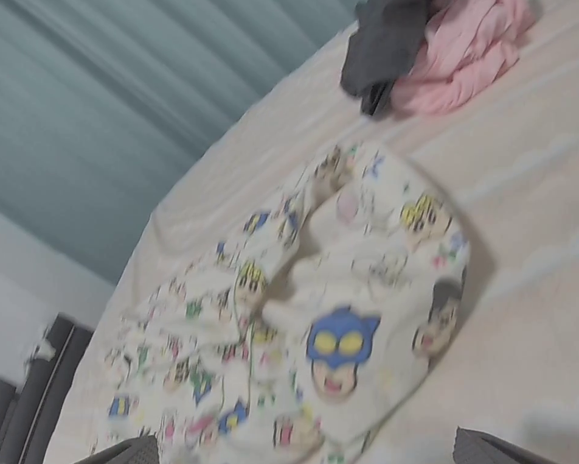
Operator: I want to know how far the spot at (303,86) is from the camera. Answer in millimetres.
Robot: 804 millimetres
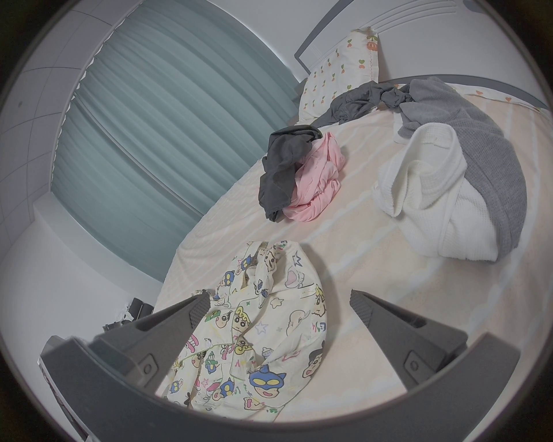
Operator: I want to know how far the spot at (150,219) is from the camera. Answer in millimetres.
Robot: 1487 millimetres
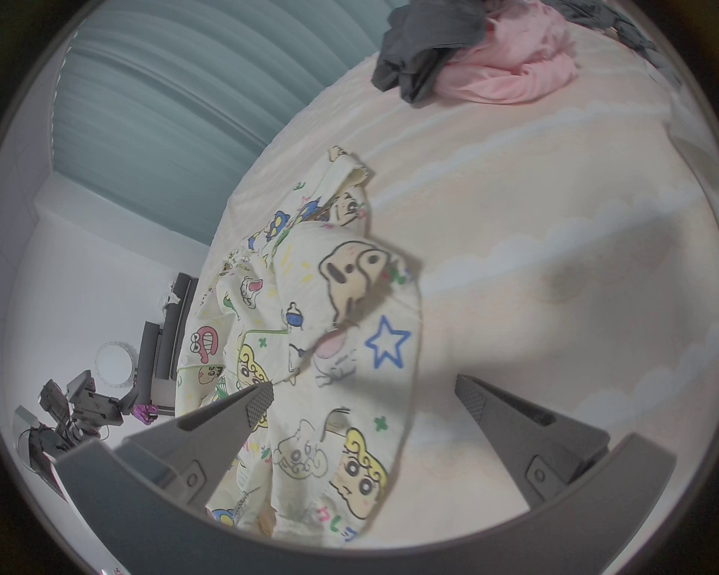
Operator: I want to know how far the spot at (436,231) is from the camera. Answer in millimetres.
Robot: 99 millimetres
